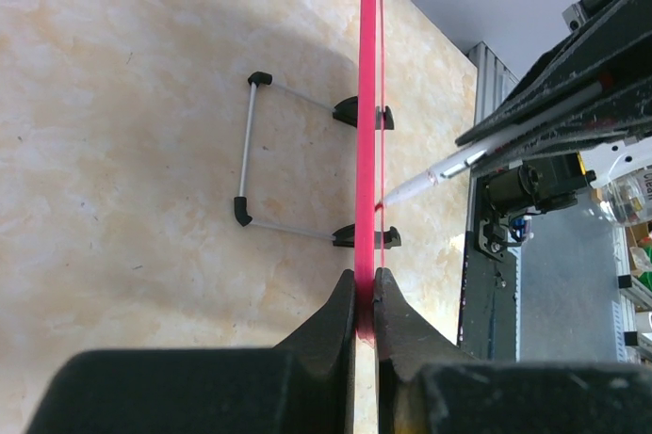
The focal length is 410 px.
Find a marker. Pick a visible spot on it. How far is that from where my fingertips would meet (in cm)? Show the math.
Where the fingertips would meet: at (367, 278), depth: about 14.9 cm
Marker: at (456, 164), depth: about 19.7 cm
Forward = object depth - fingertip depth = 19.7 - 14.9 = 4.8 cm
Right of the fingertips: about 4.3 cm
Down from the fingertips: about -4.9 cm
Distance = sqrt(forward^2 + right^2 + down^2) = sqrt(4.8^2 + 4.3^2 + (-4.9)^2) = 8.1 cm
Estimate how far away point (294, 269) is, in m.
0.378
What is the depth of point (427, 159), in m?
0.554
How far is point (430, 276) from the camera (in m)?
0.499
